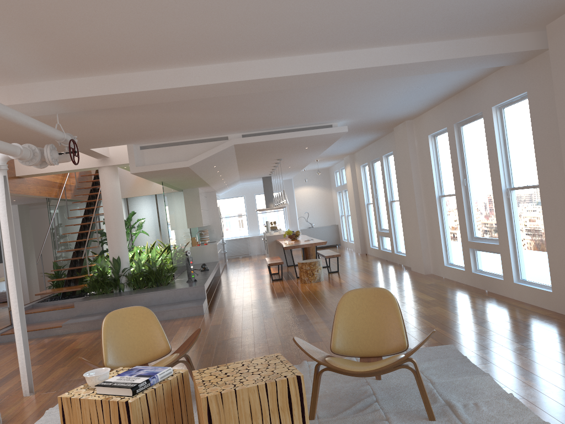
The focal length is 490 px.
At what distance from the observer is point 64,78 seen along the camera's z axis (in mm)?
4300

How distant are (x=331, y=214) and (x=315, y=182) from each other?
4.11 feet

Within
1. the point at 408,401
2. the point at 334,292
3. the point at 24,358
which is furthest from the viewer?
the point at 334,292

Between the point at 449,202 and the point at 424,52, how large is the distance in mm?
3558

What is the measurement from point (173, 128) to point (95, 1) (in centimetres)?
374

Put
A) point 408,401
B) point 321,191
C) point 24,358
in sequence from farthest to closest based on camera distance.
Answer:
point 321,191 > point 24,358 > point 408,401

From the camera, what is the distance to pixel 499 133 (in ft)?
19.3

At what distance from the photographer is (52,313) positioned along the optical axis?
783 centimetres

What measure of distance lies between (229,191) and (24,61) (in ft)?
44.9

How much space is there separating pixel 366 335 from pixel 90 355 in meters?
3.68

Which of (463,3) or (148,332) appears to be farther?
(148,332)

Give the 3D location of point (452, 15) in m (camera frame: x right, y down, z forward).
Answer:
(1.37, -1.58, 3.94)

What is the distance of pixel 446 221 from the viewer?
7.83m

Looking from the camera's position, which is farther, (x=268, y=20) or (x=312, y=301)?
(x=312, y=301)

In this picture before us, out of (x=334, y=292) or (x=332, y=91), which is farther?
(x=334, y=292)

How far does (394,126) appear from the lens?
29.7 feet

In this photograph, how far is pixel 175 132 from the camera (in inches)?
274

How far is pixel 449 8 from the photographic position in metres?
3.78

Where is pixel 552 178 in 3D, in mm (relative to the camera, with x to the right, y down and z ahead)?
(2706, -340, 4902)

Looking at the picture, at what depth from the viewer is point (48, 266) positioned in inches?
503

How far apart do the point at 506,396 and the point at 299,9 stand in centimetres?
296

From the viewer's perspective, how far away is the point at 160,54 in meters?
4.01

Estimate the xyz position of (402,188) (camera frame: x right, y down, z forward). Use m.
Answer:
(2.25, -0.44, 9.16)
